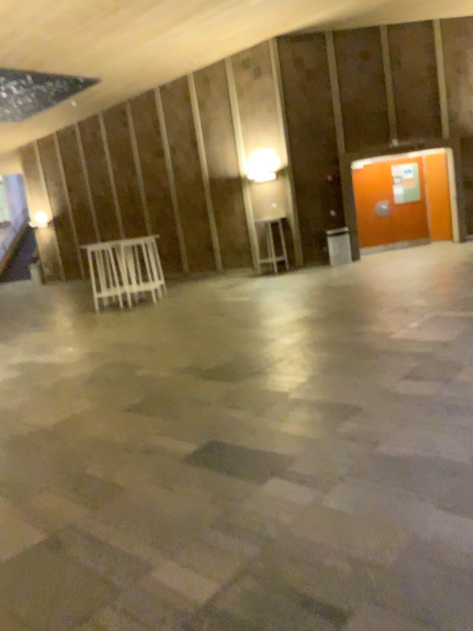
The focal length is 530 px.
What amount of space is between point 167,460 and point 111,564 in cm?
88

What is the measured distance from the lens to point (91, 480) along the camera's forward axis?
282 centimetres

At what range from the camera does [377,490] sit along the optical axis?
2281 millimetres

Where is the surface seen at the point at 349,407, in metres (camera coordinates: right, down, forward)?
(0.71, 0.61, 3.29)

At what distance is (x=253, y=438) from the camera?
3016 millimetres

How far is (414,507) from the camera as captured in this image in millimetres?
2117

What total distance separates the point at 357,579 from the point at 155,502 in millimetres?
1062

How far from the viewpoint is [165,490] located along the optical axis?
2.58 metres

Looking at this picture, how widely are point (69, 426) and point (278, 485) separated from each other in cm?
183

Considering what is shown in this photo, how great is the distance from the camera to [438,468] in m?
2.41

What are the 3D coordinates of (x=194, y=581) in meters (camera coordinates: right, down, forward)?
(-0.14, 0.96, 1.86)

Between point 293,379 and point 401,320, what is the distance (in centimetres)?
155

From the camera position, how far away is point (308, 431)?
9.91ft

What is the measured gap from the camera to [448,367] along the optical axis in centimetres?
370

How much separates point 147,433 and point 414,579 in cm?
197

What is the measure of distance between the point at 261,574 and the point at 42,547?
993 mm

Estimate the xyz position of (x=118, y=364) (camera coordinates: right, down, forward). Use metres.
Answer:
(-1.09, 0.52, 4.93)

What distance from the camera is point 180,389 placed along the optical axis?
4129 millimetres
